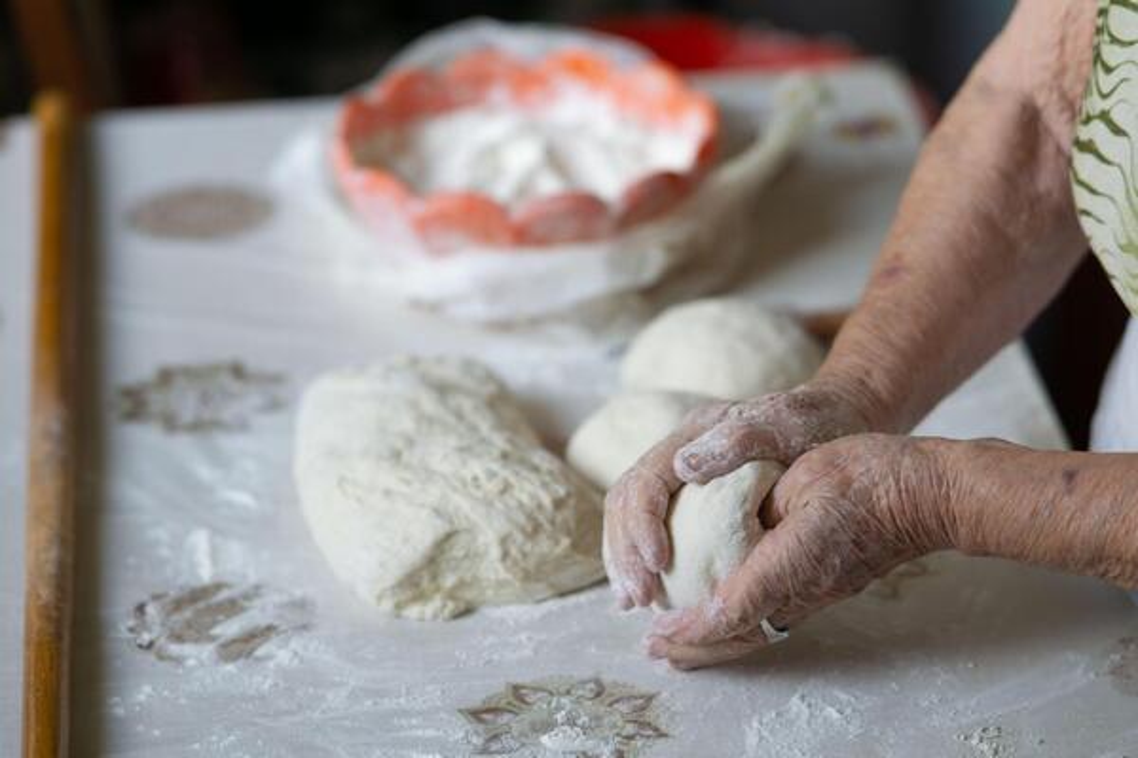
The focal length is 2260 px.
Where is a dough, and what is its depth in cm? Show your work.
Pixel: (439, 491)
Opposite edges: (302, 412), (598, 578)
Size in the image = sqrt((598 - 302)**2 + (578 - 412)**2) = 339 px
Actual size ~ 19.0 cm
Depth = focal length * actual size / size in the image = 2260 * 19.0 / 339 = 126.7 cm
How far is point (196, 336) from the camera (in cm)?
151.1
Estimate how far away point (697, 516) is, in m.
1.150
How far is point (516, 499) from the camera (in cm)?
125.8
